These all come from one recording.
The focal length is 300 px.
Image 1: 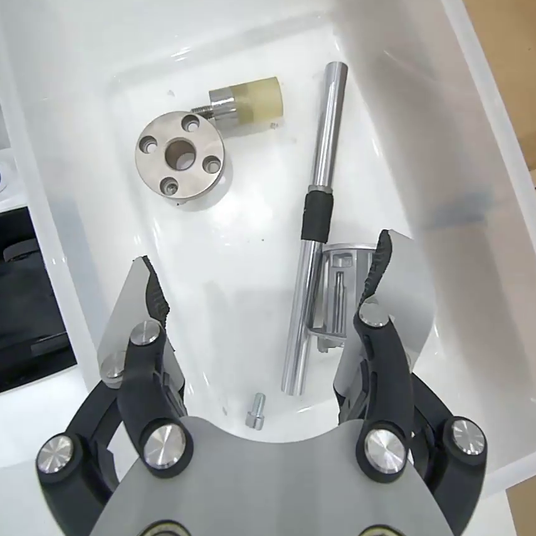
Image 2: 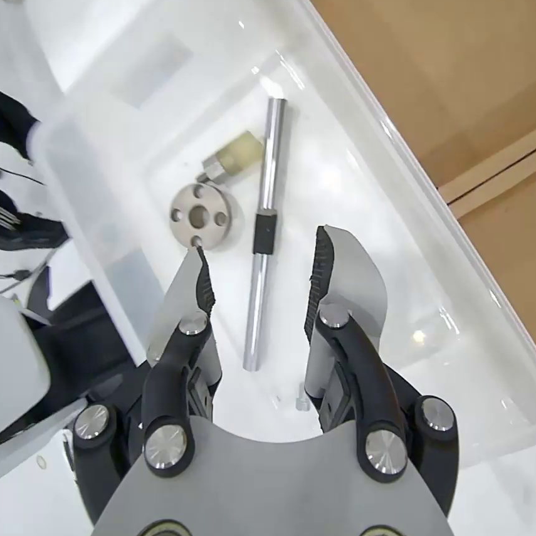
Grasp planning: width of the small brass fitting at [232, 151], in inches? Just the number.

0.9

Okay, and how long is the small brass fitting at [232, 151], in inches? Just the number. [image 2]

2.5

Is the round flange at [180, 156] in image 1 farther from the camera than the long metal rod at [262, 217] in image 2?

no

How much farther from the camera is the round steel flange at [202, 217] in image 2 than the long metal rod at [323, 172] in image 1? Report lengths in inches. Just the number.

1.8

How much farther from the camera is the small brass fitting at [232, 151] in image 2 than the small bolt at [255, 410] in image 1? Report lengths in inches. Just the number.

1.2

